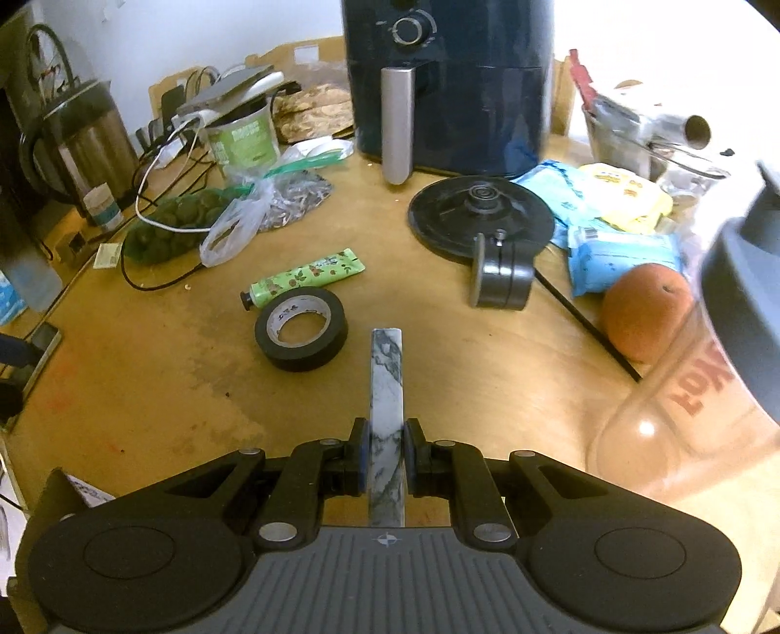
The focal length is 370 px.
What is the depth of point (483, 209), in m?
0.326
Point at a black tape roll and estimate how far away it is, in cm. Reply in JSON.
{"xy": [301, 328], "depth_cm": 29.2}
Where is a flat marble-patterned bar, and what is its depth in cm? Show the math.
Position in the image: (388, 376)
Opposite edges: (369, 427), (403, 427)
Apparent span = 403 − 369 = 34 px
Actual span ≈ 1.1 cm
Distance = focal length × actual span / apparent span = 370 × 1.1 / 34 = 12.0 cm
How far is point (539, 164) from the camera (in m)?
0.401
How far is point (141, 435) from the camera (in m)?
0.247
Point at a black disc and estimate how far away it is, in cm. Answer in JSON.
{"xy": [480, 215], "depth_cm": 32.6}
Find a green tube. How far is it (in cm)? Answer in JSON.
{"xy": [305, 281], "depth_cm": 30.5}
